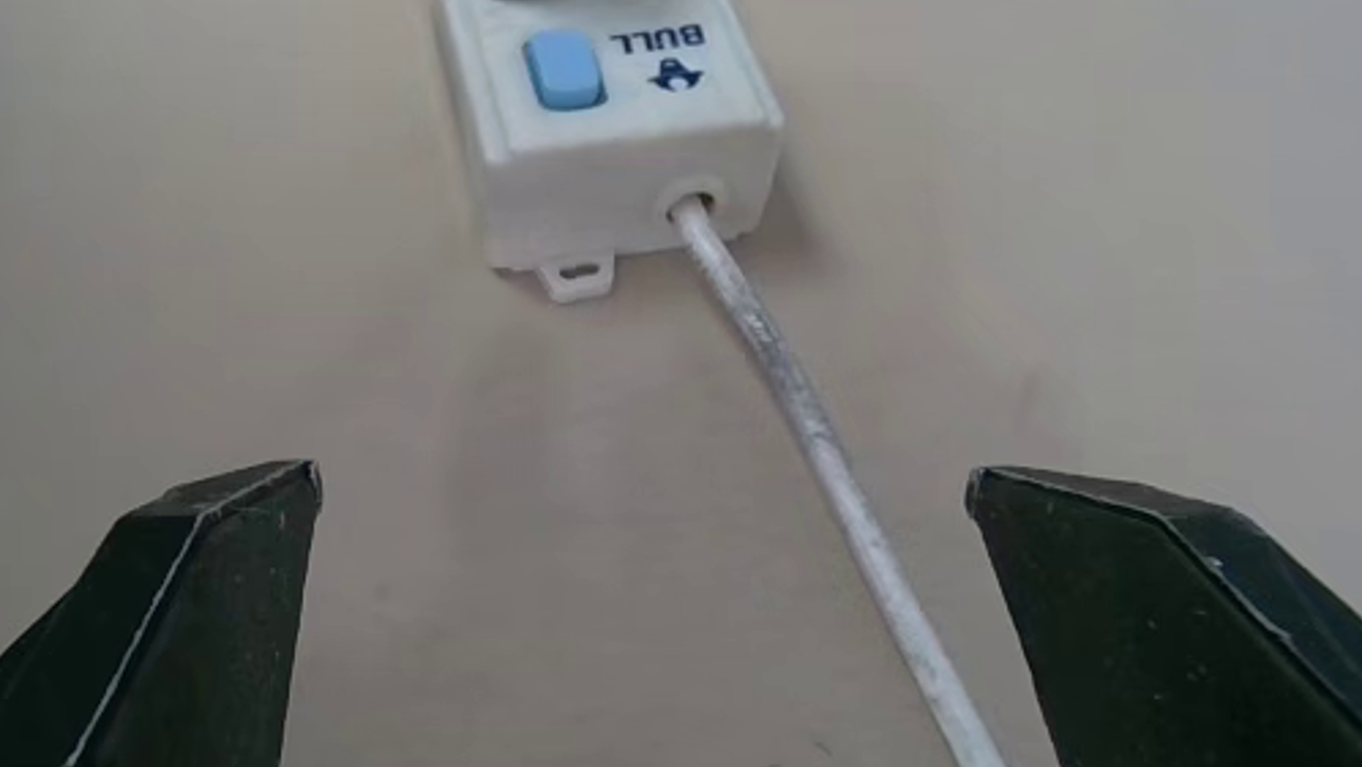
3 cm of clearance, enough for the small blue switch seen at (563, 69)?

Yes

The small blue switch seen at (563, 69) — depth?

19.5 cm

